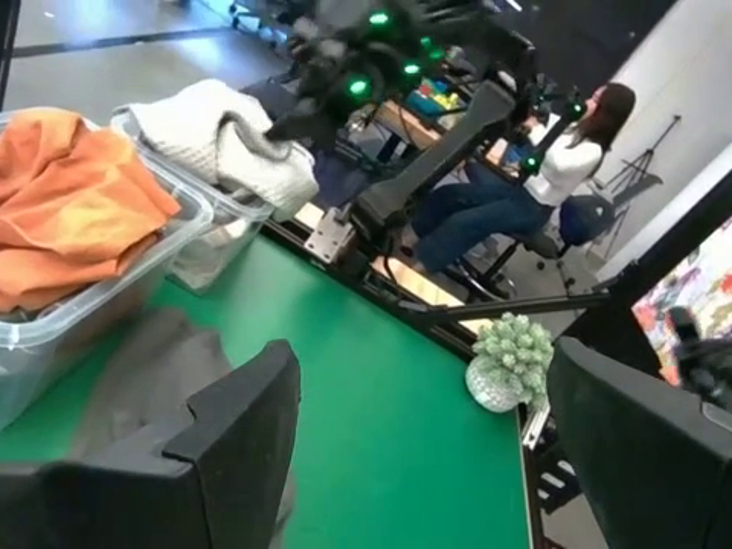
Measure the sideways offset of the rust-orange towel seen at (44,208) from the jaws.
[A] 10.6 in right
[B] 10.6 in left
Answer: B
